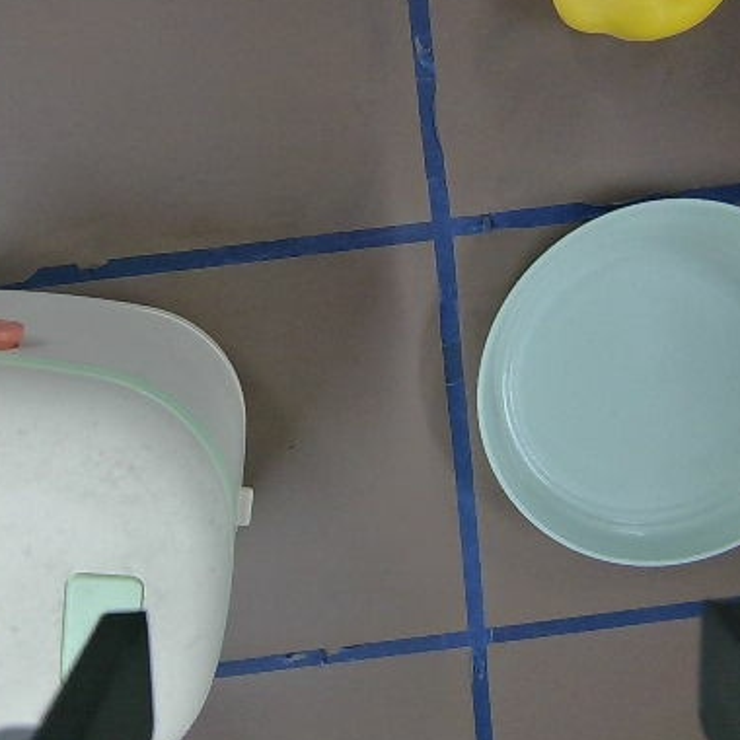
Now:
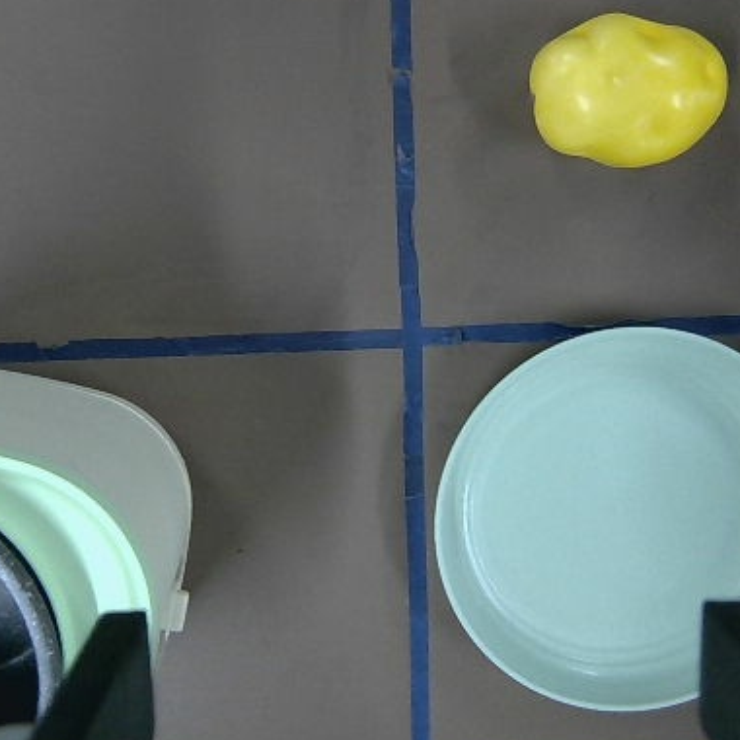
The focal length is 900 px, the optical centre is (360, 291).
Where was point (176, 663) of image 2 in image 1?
[243, 555]
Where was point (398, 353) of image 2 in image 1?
[429, 245]
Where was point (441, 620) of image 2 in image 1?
[487, 495]
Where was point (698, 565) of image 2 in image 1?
[729, 426]
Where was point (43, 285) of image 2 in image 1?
[78, 207]
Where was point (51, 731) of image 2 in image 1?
on the gripper
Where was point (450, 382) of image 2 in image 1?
[483, 270]
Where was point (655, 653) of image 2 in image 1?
[691, 510]
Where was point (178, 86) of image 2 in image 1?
out of view
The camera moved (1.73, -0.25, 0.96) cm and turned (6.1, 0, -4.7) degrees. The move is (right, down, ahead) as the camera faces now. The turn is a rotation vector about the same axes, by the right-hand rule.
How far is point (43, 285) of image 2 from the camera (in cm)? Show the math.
In image 1: (78, 207)
Lens distortion: small
Corrected for the turn = (78, 207) rotated by (-6.1, 0, 4.7) degrees = (83, 280)
Parallax in x = 83 - 43 = 40 px
Pixels from centre = 83 - 360 = -277 px
Depth = (focal length * move right - pixels from centre * move ahead) / parallax = (900 * 1.73 - (-277) * 0.96) / 40 = (1557 - (-265.92)) / 40 = 1822.92 / 40 = 45.6 cm
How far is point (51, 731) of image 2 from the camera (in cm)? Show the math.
In image 1: it moves with the camera, so can't triangulate
Estimated depth: about 11.2 cm
